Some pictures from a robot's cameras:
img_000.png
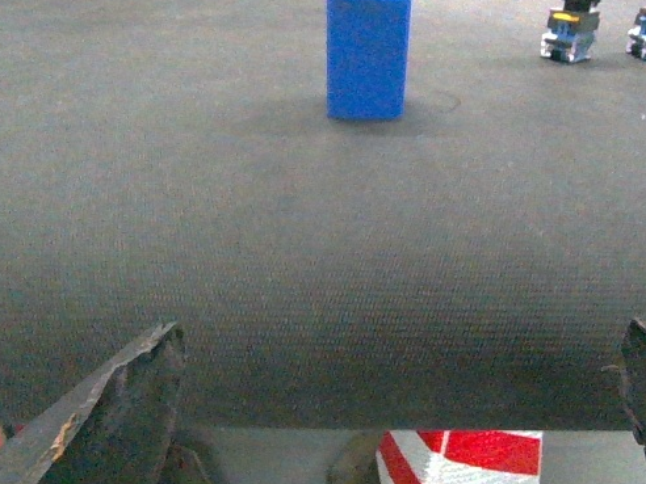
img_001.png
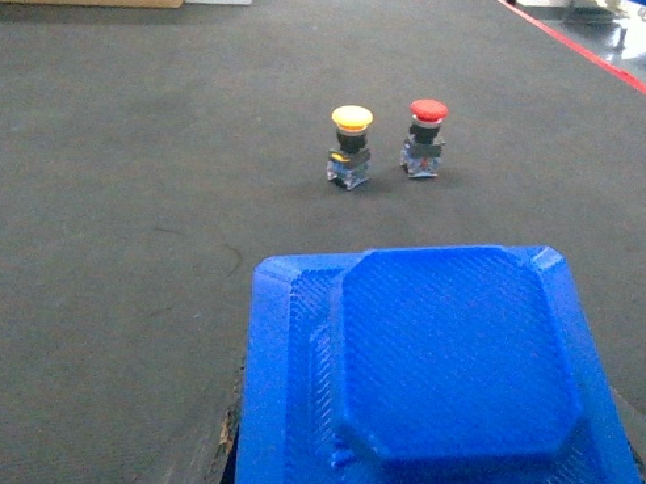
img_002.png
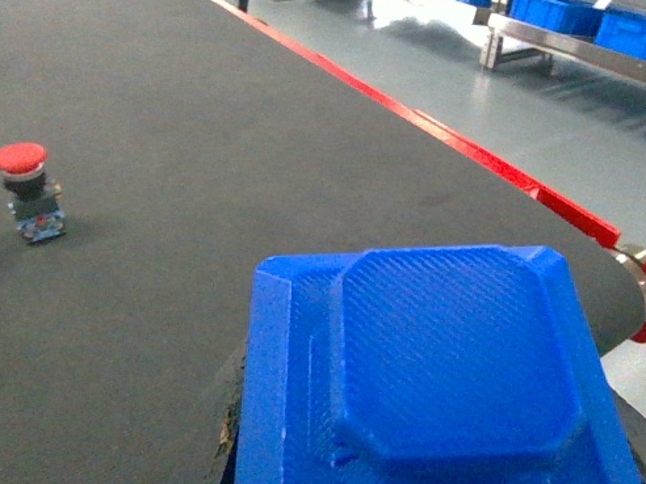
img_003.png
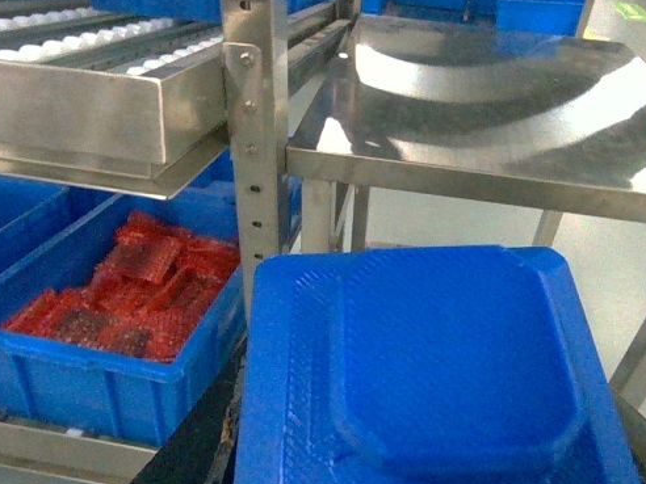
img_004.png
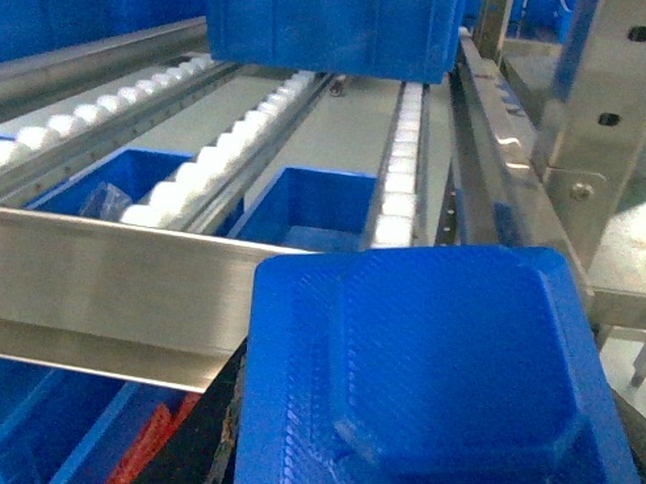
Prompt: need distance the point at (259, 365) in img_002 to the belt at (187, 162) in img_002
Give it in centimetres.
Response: 54.7 cm

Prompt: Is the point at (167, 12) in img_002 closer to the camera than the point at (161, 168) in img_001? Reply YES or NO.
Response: NO

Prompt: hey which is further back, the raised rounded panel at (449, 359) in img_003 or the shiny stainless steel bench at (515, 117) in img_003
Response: The shiny stainless steel bench

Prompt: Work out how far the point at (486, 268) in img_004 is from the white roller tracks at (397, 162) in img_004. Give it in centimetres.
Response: 35.6 cm

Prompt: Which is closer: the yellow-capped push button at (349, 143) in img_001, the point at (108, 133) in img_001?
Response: The yellow-capped push button at (349, 143) in img_001

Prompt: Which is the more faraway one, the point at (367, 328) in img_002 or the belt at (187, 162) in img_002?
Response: The belt at (187, 162) in img_002

